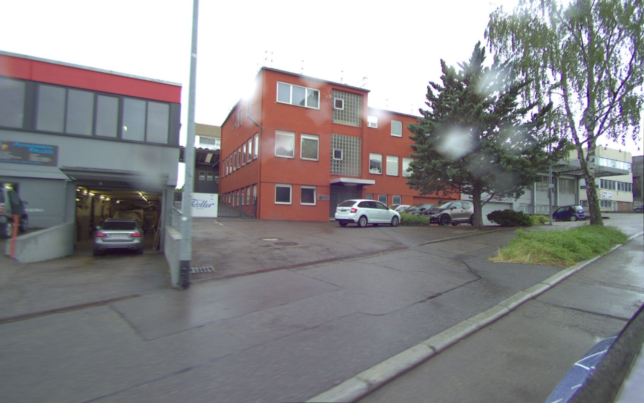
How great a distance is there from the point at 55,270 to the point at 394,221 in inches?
611

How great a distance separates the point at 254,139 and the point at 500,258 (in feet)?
59.7

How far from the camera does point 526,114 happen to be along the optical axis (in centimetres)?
1680

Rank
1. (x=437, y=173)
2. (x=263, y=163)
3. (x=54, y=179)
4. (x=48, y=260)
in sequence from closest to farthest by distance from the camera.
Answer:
1. (x=48, y=260)
2. (x=54, y=179)
3. (x=437, y=173)
4. (x=263, y=163)

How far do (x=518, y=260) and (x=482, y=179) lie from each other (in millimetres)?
9571

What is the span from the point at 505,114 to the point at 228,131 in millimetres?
23581

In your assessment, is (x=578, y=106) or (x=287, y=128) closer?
(x=578, y=106)

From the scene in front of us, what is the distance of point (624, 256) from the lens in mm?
8831

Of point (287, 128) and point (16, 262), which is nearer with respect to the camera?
point (16, 262)

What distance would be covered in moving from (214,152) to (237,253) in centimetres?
3611

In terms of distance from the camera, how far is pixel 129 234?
1329cm

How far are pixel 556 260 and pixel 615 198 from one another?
2367 inches

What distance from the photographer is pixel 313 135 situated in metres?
22.3

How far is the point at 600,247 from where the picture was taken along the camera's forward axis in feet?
31.2

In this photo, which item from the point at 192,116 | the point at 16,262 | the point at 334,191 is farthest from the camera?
the point at 334,191

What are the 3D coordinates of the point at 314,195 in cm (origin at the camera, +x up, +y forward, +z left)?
(15, 2222, 19)

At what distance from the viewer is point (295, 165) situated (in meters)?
21.6

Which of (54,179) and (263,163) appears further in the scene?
(263,163)

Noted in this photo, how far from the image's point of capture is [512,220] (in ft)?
56.5

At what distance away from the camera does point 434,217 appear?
20387 millimetres

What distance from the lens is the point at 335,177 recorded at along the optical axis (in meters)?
22.0

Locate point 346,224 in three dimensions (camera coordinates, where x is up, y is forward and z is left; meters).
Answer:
(-1.44, 18.37, -1.62)

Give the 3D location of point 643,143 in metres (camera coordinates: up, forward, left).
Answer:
(2.46, 15.79, -15.48)
